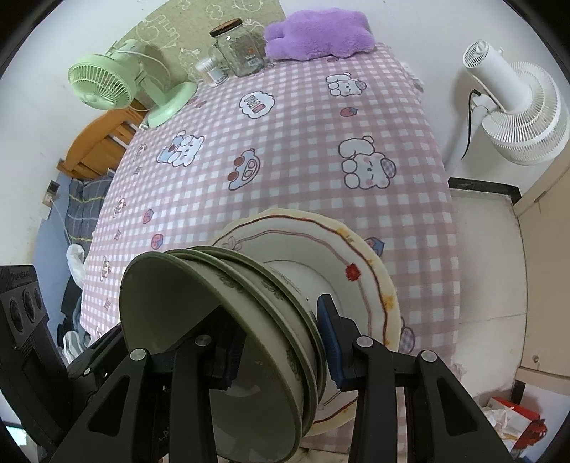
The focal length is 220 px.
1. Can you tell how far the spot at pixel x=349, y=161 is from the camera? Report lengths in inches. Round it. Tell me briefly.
The depth is 9 inches.
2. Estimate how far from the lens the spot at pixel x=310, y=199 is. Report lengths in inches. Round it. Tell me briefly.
The depth is 9 inches.
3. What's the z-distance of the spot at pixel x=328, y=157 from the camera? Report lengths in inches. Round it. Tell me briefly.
Close to 10 inches.
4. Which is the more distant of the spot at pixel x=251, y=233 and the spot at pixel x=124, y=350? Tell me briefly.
It's the spot at pixel x=251, y=233.
